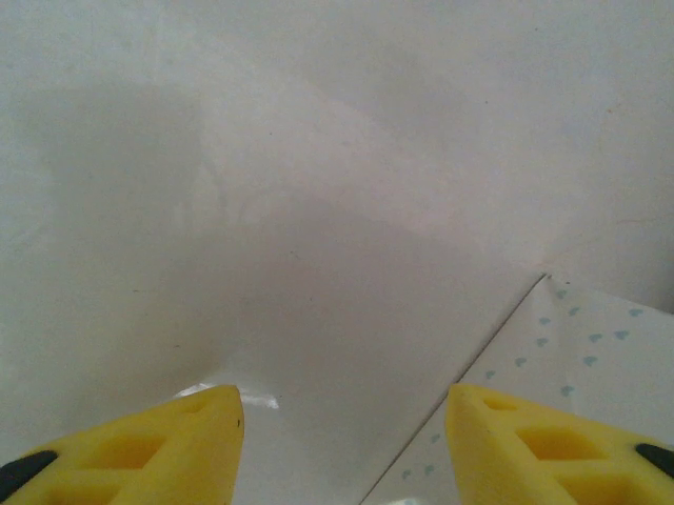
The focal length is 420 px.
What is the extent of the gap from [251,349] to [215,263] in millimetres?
25

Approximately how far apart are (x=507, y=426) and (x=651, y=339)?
67mm

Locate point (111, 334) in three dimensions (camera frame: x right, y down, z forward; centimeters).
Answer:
(-5.0, 1.8, 9.0)

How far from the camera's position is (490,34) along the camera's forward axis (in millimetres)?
114

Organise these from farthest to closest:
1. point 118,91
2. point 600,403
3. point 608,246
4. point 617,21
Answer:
point 608,246 → point 617,21 → point 600,403 → point 118,91

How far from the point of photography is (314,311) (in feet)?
0.362

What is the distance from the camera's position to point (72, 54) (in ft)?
0.250

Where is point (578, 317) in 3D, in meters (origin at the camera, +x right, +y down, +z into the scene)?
(0.073, 0.020, 0.125)

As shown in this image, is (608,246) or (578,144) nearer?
(578,144)

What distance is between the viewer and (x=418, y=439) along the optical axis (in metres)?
0.130

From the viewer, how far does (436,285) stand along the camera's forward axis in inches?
4.98

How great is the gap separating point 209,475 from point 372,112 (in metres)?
0.087

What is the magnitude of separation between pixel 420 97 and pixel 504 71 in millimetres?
31

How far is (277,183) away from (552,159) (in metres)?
0.094

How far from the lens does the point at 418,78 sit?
0.108 meters

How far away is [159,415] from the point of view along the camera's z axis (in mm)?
76

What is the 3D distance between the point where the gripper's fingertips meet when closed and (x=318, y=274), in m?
0.033

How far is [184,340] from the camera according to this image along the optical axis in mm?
97

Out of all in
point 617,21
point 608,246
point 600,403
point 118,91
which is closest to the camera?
point 118,91

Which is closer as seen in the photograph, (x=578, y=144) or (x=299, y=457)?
(x=299, y=457)

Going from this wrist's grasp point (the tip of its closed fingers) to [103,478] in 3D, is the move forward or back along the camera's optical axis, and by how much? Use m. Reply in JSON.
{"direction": "back", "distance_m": 0.035}

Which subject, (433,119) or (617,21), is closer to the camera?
(433,119)

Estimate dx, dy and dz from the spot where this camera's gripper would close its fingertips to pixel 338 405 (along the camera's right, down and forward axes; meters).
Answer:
(-0.001, 0.010, 0.027)

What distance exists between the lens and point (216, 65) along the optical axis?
0.285 feet

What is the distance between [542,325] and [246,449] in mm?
96

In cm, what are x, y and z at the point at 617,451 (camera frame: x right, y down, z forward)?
(4.2, 3.0, 6.2)

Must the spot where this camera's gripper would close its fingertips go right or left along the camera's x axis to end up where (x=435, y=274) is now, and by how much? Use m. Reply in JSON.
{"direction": "right", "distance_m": 0.028}
